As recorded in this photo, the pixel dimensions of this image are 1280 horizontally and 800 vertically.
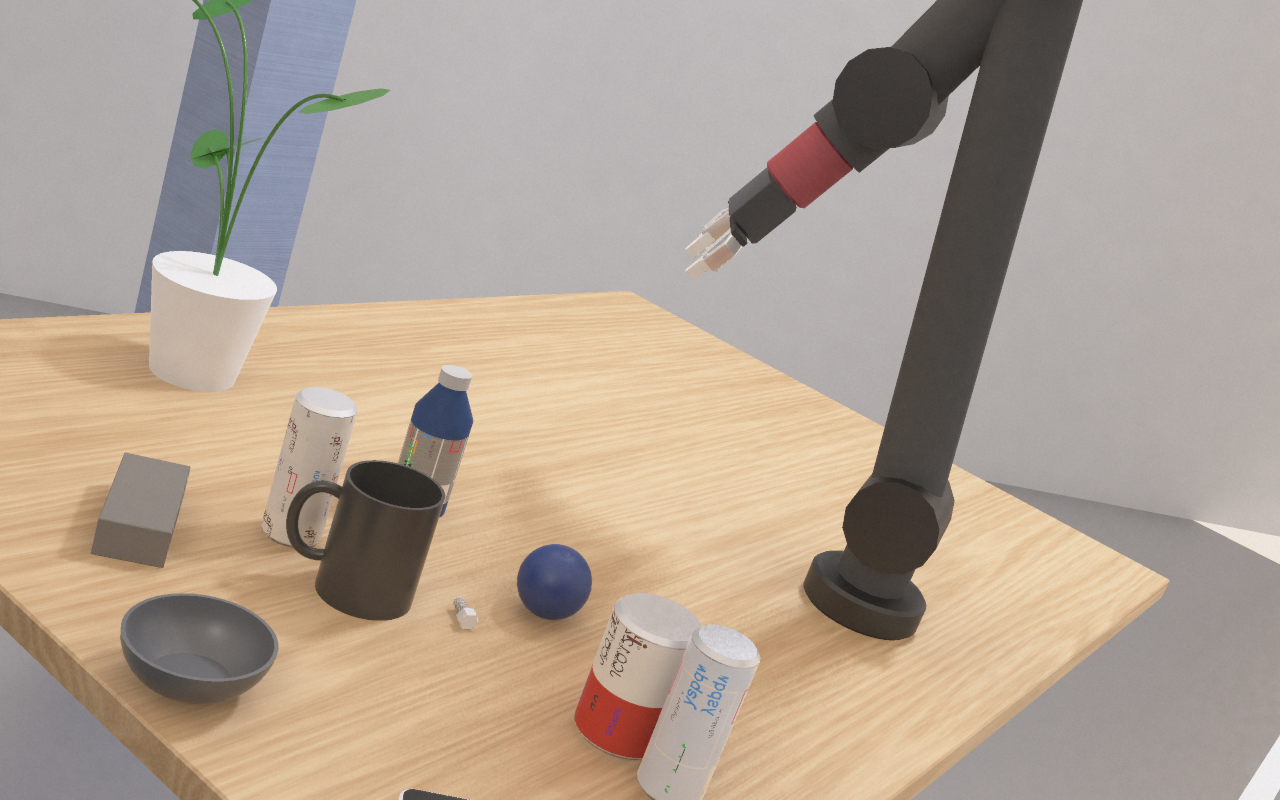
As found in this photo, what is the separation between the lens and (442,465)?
1307mm

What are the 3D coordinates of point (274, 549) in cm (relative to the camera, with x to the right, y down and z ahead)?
(-31.3, 12.8, 118.1)

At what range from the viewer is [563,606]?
119.5 centimetres

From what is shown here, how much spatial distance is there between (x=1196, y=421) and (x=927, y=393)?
12.903ft

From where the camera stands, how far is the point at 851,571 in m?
1.426

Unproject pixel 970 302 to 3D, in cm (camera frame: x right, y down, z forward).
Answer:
(31.8, -9.4, 132.6)

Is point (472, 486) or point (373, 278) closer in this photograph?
point (472, 486)

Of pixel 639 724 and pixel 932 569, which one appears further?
pixel 932 569

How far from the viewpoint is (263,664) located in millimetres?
984

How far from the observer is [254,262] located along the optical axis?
2344 mm

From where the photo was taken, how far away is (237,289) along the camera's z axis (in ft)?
4.603

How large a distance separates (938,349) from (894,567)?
0.738ft

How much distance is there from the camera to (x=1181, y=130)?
435.6 cm

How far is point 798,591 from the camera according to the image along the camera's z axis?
4.769 ft

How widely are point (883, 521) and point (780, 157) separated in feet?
1.250

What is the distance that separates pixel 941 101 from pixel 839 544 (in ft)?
1.750

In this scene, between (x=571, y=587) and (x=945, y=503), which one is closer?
(x=571, y=587)
